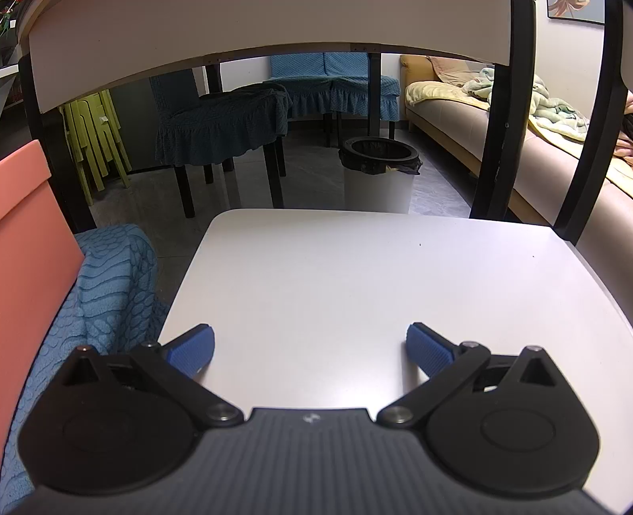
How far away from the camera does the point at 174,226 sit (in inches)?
42.05

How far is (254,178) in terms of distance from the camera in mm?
1367

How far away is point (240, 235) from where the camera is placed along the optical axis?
0.229 metres

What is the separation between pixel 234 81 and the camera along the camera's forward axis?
165.3 centimetres

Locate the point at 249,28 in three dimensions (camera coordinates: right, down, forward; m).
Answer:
(-0.070, -0.245, 0.242)

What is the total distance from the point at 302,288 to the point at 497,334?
127mm

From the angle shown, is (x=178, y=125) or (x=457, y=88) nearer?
(x=178, y=125)

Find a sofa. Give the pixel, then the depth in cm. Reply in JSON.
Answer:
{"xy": [546, 166], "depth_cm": 60.9}

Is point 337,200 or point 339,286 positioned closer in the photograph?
point 339,286

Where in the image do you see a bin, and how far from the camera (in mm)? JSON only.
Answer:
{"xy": [378, 171], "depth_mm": 725}

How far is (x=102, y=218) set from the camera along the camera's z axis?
45.42 inches

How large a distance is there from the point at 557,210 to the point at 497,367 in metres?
0.791

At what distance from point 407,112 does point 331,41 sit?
1.676 m

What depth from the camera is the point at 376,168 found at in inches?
28.49

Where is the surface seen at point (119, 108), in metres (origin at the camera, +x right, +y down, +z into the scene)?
(-1.078, -0.819, 1.217)

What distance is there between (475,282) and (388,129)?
1668 millimetres

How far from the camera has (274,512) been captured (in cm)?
3.1

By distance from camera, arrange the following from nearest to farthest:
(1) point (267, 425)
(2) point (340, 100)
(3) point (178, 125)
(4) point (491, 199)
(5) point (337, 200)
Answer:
(1) point (267, 425) < (4) point (491, 199) < (3) point (178, 125) < (5) point (337, 200) < (2) point (340, 100)

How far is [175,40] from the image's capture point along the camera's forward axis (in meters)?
0.239

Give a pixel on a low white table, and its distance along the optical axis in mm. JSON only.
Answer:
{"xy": [380, 286], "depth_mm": 185}
